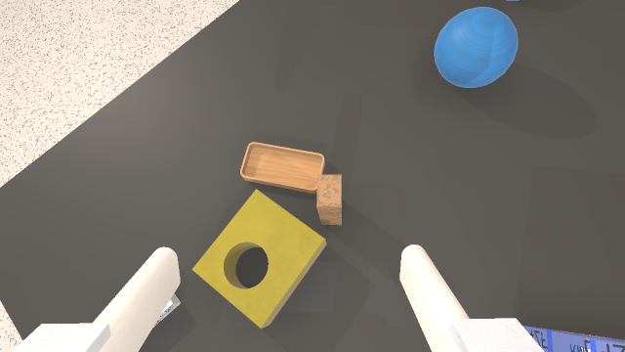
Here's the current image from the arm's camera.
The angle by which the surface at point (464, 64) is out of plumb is 24°.
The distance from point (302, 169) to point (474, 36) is 178 mm.
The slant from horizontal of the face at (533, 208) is 0°.
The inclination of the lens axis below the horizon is 71°.
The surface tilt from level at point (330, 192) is 0°.
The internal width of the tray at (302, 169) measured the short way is 32 mm.
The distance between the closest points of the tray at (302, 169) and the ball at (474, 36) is 130 mm.
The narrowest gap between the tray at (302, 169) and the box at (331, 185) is 8 mm.
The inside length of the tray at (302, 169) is 69 mm.
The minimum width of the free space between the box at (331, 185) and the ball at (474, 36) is 140 mm.
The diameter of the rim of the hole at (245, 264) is 35 mm.
